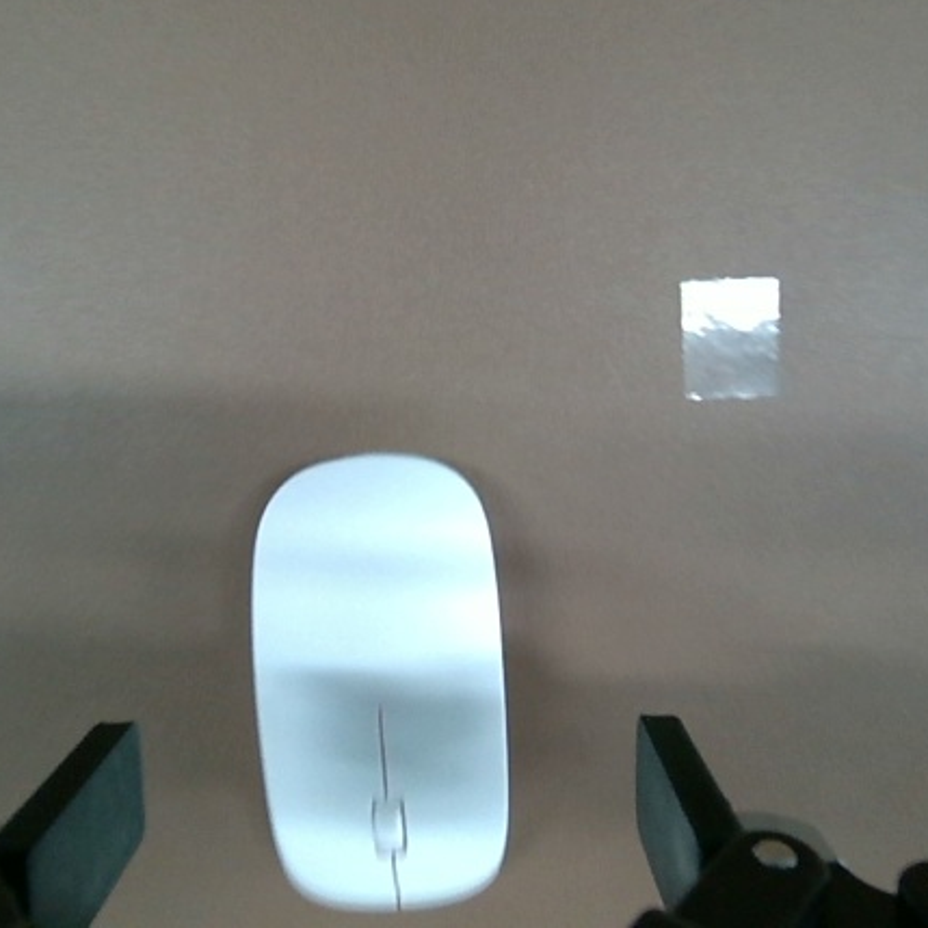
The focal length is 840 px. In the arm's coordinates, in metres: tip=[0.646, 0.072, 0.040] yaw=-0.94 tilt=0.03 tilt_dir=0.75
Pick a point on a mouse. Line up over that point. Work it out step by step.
Mouse: at (381, 680)
Going straight down, the gripper lands at: (404, 662)
Offset right in the picture ≈ -0.006 m
Offset up in the picture ≈ -0.004 m
Picture right, in the arm's axes = (cos(yaw), sin(yaw)) = (cos(-0.94), sin(-0.94)) = (0.590, -0.808)
Picture up, in the arm's axes = (-sin(yaw), cos(yaw)) = (0.808, 0.590)
Move = offset right × picture right + offset up × picture up = -0.006 × (0.590, -0.808) + (-0.004) × (0.808, 0.590) = (-0.007, 0.002) m
Target = tip + move = (0.646, 0.072) + (-0.007, 0.002) = (0.639, 0.074) m
Length of the move = √((-0.007)² + 0.002²) = 0.007 m
Lined up to begin with (within 0.02 m)? 0.007 < 0.02, so yes
